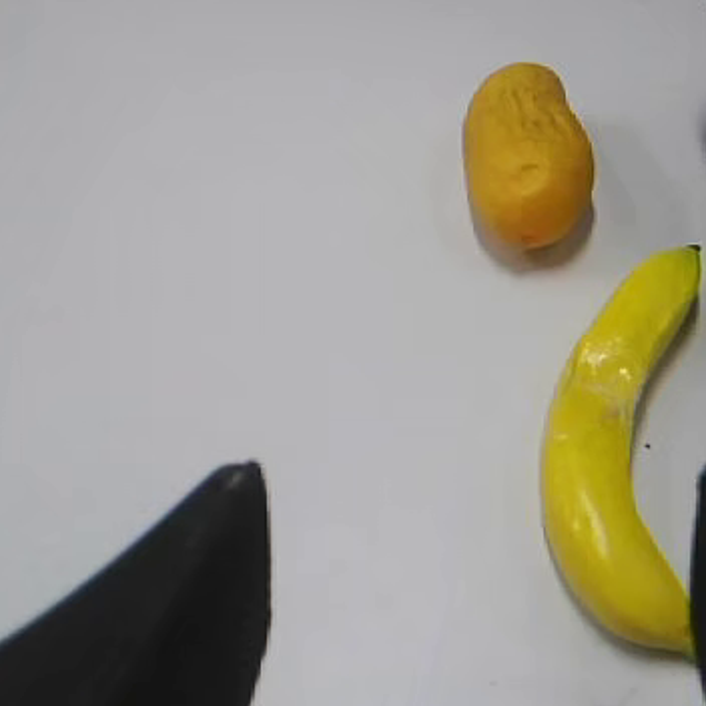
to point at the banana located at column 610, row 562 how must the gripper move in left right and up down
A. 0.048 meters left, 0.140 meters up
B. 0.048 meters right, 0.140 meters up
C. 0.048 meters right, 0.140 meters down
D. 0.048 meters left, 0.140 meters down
C
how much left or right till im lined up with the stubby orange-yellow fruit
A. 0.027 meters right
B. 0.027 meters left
A
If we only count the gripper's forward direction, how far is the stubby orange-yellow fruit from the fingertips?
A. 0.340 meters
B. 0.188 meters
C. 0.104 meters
A
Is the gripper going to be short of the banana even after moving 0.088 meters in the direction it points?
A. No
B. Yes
B
